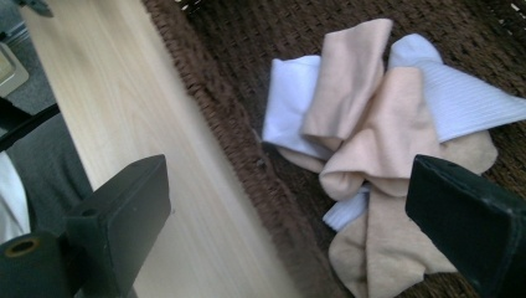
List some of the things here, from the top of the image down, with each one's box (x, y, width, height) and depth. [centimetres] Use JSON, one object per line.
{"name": "brown wicker basket", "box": [144, 0, 382, 297], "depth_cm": 27.2}
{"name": "beige sock", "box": [303, 19, 89, 131], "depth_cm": 20.0}
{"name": "white sock", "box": [388, 34, 138, 109], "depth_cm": 19.7}
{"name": "white sock", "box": [263, 56, 69, 104], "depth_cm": 23.2}
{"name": "beige sock", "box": [320, 67, 119, 133], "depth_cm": 18.6}
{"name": "beige sock", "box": [277, 147, 49, 26], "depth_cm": 23.1}
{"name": "white sock", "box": [323, 184, 47, 48], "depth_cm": 21.3}

